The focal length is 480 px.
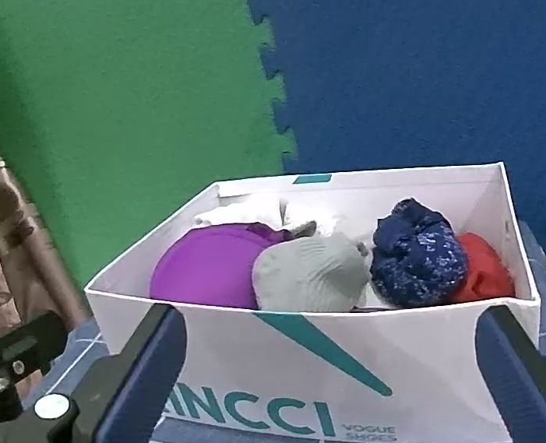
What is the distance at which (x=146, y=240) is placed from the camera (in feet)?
1.269

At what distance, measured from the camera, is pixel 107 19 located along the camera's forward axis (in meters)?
0.620

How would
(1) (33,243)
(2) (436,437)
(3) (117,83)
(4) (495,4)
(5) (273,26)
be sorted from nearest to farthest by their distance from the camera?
(2) (436,437)
(4) (495,4)
(5) (273,26)
(3) (117,83)
(1) (33,243)

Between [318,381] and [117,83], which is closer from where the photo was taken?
[318,381]

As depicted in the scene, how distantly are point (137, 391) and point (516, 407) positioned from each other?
81 millimetres

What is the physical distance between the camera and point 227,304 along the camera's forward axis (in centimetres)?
32.8

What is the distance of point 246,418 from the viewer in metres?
0.310

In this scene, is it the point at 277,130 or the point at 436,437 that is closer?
the point at 436,437

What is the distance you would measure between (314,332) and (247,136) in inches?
16.75

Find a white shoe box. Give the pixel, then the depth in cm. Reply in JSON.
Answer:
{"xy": [338, 388], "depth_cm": 26.6}

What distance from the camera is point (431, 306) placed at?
32.4 centimetres

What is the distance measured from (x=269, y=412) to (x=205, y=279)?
102mm

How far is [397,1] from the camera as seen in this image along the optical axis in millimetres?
483

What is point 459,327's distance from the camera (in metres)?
0.225

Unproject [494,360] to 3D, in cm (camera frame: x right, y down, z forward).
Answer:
(5.2, 3.5, 10.4)

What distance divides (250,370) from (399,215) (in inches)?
6.47

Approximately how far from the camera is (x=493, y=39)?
46.5 cm

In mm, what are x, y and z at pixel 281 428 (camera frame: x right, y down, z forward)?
(3, 140, 303)
